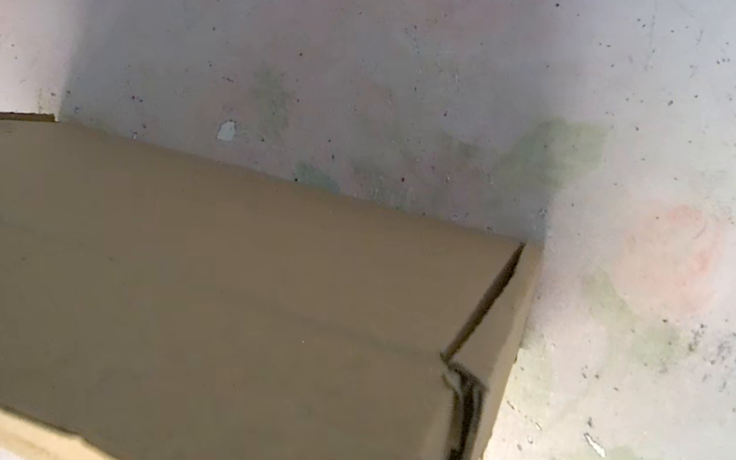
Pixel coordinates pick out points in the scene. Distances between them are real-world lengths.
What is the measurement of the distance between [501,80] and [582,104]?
0.037m

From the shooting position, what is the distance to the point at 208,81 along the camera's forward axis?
1.048 ft

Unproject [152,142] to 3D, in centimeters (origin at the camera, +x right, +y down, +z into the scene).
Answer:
(-12.0, -4.7, 33.8)

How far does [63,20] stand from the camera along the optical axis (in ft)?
1.146

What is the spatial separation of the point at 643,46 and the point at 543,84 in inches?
1.72

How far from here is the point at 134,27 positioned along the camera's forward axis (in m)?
0.332

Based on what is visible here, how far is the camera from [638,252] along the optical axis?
0.255m

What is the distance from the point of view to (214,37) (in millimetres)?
315

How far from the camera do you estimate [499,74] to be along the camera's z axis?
0.265 metres

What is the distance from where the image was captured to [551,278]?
26.9 cm

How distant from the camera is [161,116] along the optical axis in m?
0.333

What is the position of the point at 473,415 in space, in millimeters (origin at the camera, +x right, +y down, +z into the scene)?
(21, 33, 120)

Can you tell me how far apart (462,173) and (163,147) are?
0.166 m

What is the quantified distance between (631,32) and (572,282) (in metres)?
0.106

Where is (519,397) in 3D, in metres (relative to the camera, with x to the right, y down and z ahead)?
(0.071, 0.071, 0.282)

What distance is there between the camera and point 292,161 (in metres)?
0.308
